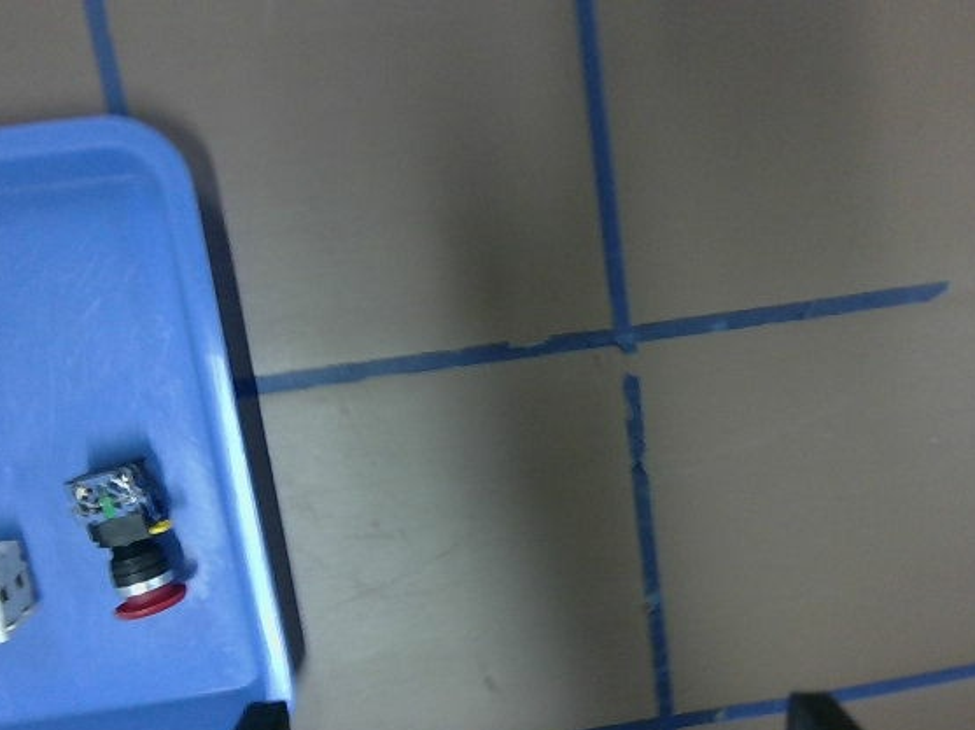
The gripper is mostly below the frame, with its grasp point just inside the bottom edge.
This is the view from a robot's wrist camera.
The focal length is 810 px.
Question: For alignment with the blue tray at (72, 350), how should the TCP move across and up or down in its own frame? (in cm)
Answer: left 20.8 cm, up 6.7 cm

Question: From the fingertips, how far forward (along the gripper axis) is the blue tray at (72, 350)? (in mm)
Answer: 248 mm

